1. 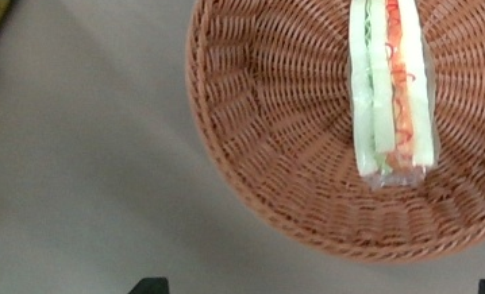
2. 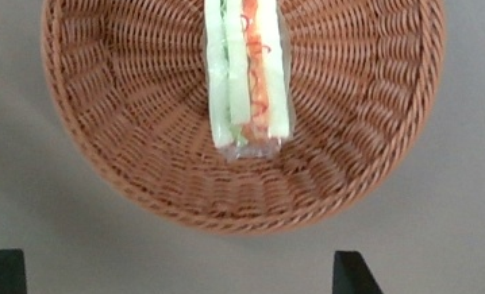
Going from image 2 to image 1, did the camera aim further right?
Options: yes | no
no
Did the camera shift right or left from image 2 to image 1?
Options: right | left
left
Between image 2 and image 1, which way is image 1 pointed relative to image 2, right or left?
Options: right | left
left
